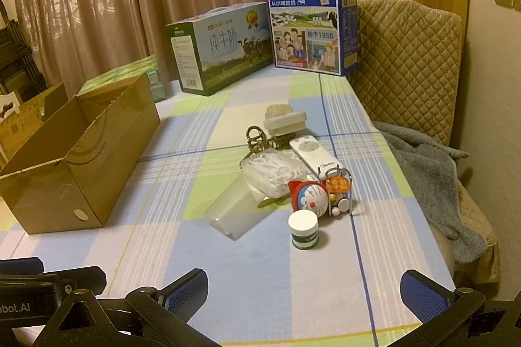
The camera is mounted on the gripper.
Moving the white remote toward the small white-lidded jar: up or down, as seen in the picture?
down
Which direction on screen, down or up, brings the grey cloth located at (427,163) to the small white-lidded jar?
down
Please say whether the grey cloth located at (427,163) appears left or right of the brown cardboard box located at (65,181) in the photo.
right
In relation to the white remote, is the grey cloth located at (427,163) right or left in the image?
right
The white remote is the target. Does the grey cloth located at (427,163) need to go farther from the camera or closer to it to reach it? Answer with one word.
closer
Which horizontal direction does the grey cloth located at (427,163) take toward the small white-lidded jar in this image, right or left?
left
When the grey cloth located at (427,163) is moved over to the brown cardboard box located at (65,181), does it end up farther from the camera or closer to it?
closer
